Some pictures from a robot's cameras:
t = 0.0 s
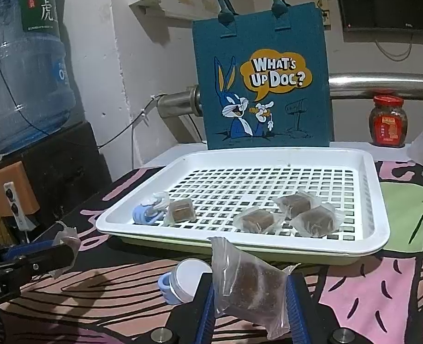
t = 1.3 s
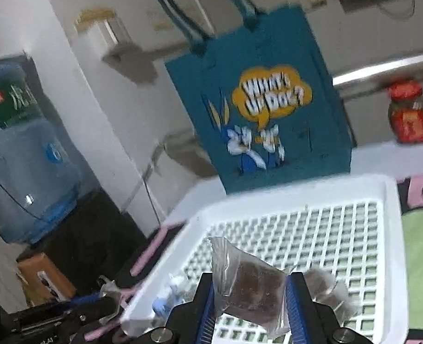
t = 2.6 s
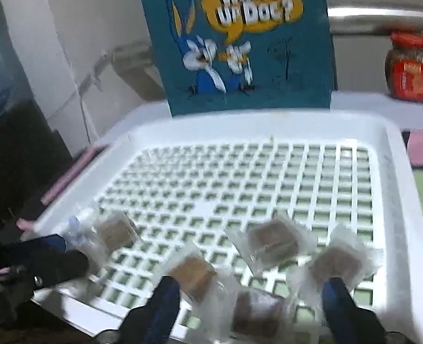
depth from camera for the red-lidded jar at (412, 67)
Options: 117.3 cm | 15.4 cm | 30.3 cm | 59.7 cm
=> 30.3 cm
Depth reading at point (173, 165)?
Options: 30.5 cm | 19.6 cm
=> 30.5 cm
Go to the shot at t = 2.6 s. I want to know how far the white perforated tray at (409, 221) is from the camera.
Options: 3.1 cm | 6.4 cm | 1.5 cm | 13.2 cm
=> 13.2 cm
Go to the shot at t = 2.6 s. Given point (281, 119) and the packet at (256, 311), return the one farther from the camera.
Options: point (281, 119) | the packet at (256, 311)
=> point (281, 119)
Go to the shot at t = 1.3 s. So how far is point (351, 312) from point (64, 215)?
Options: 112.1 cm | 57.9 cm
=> 57.9 cm
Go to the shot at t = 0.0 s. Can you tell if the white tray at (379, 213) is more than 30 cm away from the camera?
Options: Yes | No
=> No
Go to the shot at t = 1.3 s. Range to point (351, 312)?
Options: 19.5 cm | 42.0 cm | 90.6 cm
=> 19.5 cm
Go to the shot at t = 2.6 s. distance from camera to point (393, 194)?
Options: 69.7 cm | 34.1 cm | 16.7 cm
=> 16.7 cm
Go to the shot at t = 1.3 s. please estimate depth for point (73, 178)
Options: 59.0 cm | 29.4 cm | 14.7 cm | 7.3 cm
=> 59.0 cm
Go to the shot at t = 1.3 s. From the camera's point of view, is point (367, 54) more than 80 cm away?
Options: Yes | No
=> Yes
